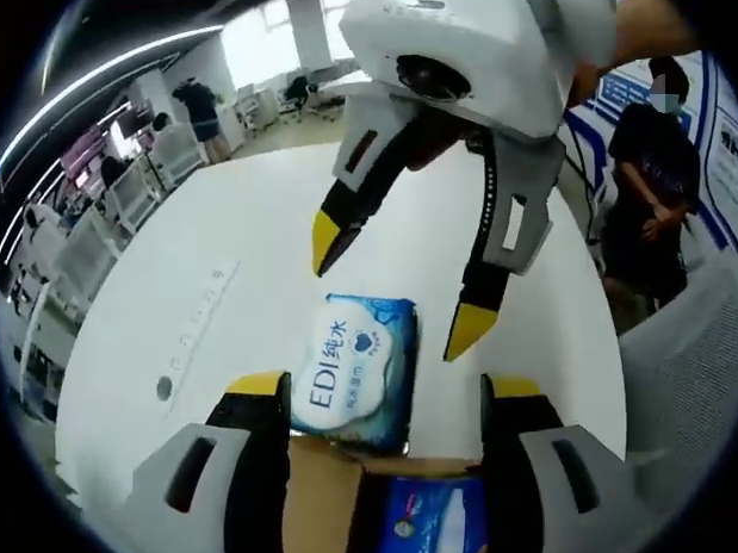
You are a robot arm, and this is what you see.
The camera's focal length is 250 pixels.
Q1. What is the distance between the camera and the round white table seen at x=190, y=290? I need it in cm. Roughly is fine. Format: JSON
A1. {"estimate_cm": 36}

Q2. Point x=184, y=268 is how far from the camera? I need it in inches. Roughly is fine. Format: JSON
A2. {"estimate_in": 16}

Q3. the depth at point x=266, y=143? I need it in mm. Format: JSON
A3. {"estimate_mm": 3024}

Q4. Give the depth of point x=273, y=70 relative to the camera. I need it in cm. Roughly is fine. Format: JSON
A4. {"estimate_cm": 326}

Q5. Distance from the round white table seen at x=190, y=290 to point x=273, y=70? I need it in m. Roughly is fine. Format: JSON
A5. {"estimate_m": 5.01}

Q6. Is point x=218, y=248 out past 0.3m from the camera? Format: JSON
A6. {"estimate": true}

